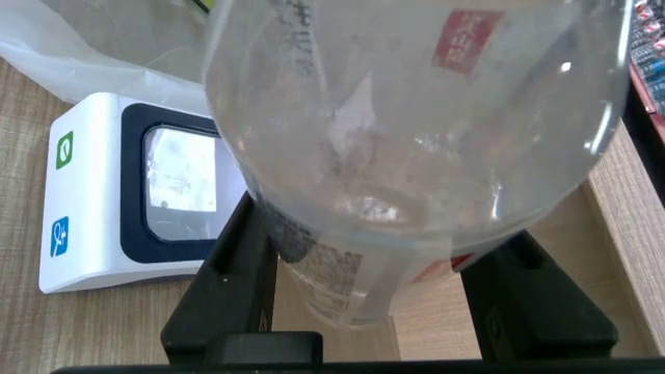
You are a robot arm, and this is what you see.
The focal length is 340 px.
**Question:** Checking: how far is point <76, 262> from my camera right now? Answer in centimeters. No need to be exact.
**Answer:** approx. 15 cm

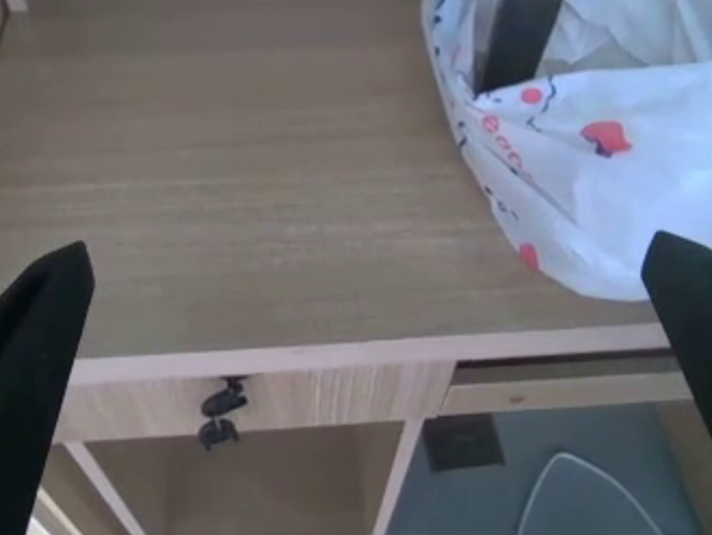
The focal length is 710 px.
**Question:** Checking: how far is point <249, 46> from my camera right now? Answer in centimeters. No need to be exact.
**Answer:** approx. 56 cm

